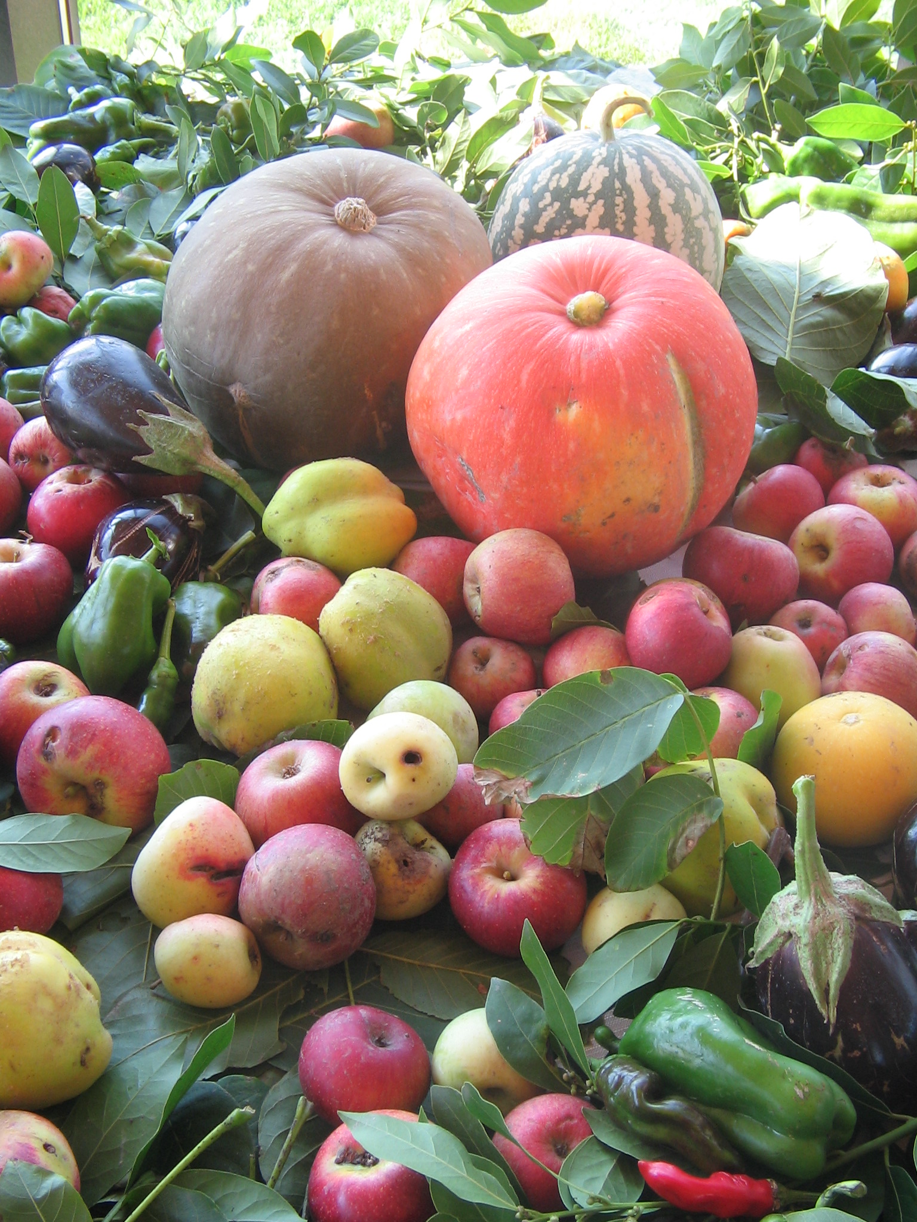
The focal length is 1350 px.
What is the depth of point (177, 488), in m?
0.969
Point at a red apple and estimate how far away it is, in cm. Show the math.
Location: (93, 762)
Endpoints: (17, 755), (169, 770)
Apparent size = sqrt((169 - 17)^2 + (770 - 755)^2) = 153 px
Real size ≈ 8.3 cm
Depth = focal length * real size / apparent size = 1350 * 8.3 / 153 = 73.2 cm
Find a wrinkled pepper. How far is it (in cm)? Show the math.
Location: (742, 1082)
Endpoints: (645, 1008), (835, 1148)
Apparent size = sqrt((835 - 645)^2 + (1148 - 1008)^2) = 236 px
Real size ≈ 9.7 cm
Depth = focal length * real size / apparent size = 1350 * 9.7 / 236 = 55.5 cm
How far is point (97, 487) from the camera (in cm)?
94.6
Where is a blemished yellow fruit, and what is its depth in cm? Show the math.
Location: (261, 682)
Endpoints: (194, 721), (324, 647)
Apparent size = sqrt((324 - 194)^2 + (721 - 647)^2) = 150 px
Real size ≈ 8.5 cm
Depth = focal length * real size / apparent size = 1350 * 8.5 / 150 = 76.5 cm
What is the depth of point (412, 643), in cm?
80.2
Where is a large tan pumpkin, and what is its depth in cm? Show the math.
Location: (314, 301)
Endpoints: (212, 433), (419, 166)
Apparent size = sqrt((419 - 212)^2 + (433 - 166)^2) = 338 px
Real size ≈ 24.6 cm
Depth = focal length * real size / apparent size = 1350 * 24.6 / 338 = 98.3 cm
